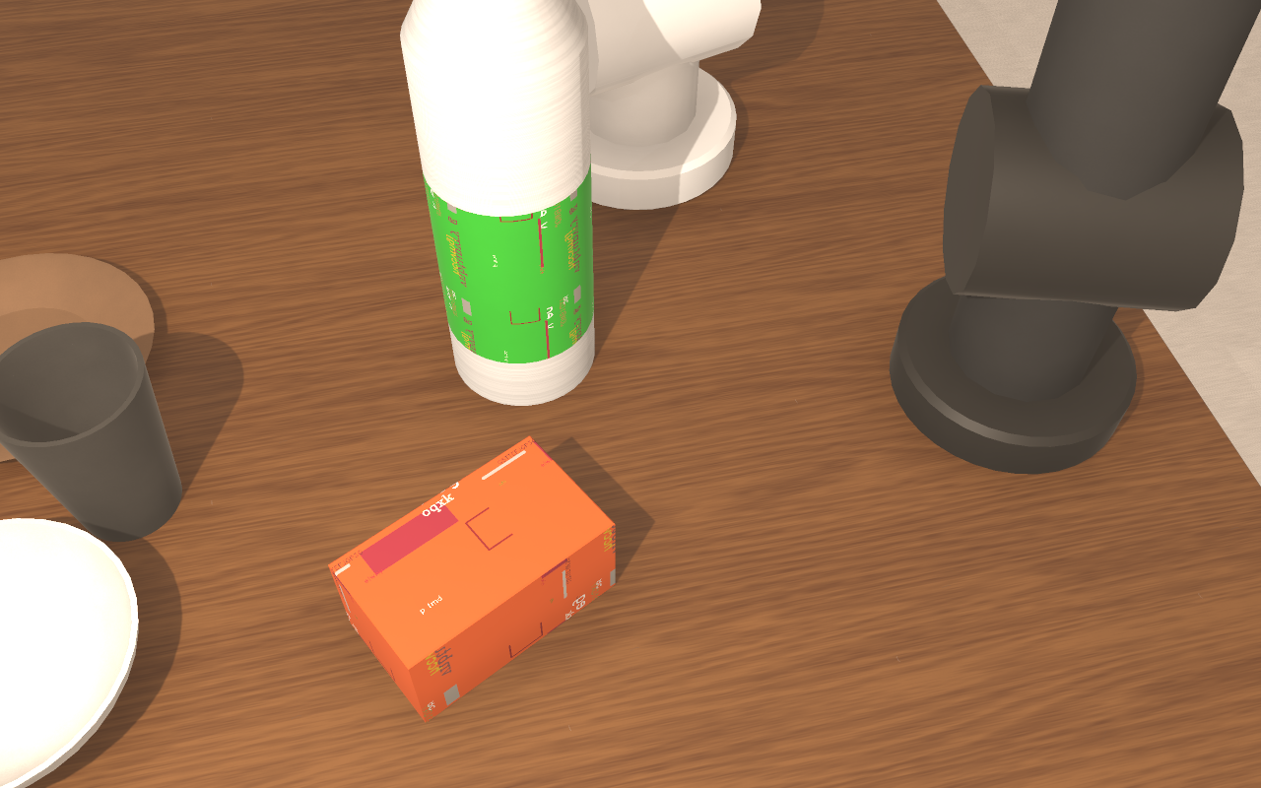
Measured from the camera, the cup @ x=71, y=399 is 62.3 centimeters away.
The spot at pixel x=641, y=170 appears at a camera distance of 78.0 centimeters.
From where the picture was taken, the box @ x=477, y=575 is about 55.6 centimeters away.
Of the spot at pixel x=602, y=268 and the spot at pixel x=531, y=596, the one with the larger depth is the spot at pixel x=602, y=268.
The photo places the spot at pixel x=1190, y=435 at a depth of 69.1 centimeters.
From the viewpoint of this photo, the spot at pixel x=447, y=696 is 57.3 centimeters away.
